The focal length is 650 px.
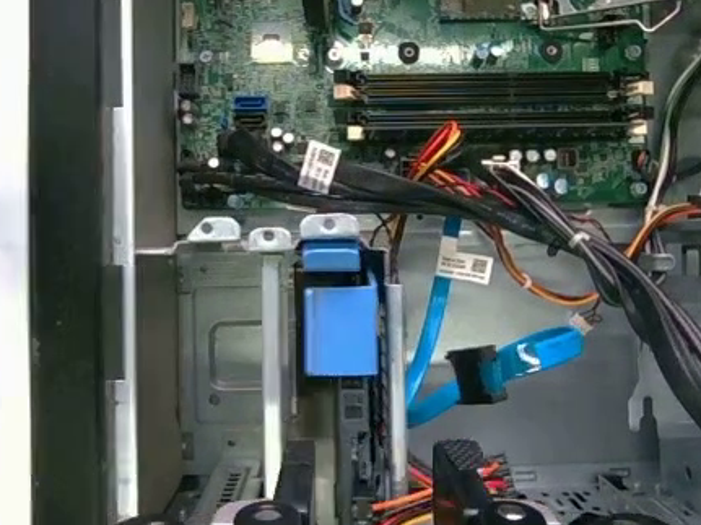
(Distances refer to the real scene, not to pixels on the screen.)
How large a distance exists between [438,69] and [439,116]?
0.029m

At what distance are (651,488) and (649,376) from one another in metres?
0.086

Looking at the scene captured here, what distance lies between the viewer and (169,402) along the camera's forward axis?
321mm

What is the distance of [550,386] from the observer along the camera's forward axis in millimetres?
355

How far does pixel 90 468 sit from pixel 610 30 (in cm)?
30.7

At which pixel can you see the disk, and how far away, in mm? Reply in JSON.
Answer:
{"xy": [342, 329], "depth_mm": 193}

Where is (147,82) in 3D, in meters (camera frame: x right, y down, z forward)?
(-0.088, -0.078, 0.273)

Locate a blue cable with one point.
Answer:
[535, 355]

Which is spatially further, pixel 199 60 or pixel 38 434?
pixel 199 60

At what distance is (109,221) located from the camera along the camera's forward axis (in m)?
0.178

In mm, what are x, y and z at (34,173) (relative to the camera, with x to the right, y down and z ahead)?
(-86, -24, 172)

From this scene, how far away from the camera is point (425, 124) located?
32.1 cm

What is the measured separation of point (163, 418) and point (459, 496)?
0.206 metres

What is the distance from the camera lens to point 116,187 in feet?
0.586

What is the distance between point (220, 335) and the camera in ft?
1.132

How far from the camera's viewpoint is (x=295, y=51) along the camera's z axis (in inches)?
12.92

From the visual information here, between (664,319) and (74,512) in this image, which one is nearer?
(74,512)

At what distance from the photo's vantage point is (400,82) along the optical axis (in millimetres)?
324
